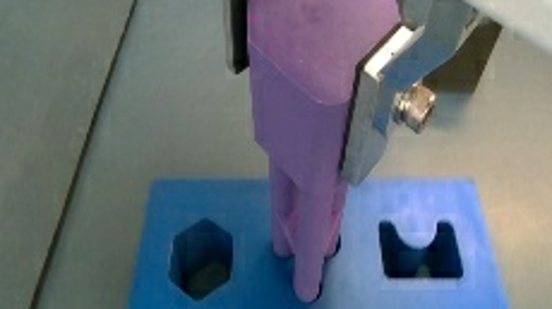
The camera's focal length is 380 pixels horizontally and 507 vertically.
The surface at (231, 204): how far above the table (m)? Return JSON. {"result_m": 0.050}
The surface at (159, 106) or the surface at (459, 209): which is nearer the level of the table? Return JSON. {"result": "surface at (159, 106)"}
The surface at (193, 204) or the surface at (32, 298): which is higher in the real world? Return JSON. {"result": "surface at (193, 204)"}
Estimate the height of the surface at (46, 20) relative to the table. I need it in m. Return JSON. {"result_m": 0.058}
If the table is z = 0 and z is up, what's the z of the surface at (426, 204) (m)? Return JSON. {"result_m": 0.049}
